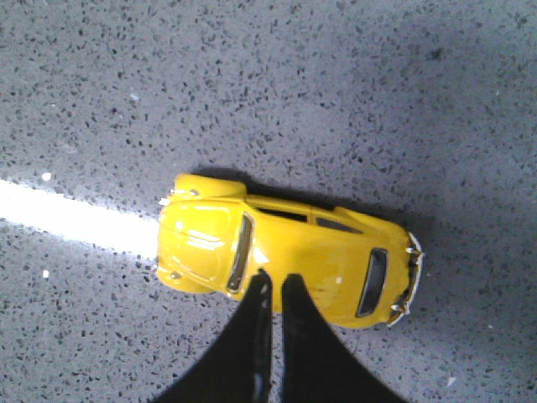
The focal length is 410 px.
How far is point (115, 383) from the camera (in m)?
0.187
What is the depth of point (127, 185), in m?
0.183
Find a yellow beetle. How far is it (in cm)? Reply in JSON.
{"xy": [357, 260], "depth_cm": 14.7}
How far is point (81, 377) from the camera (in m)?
0.187
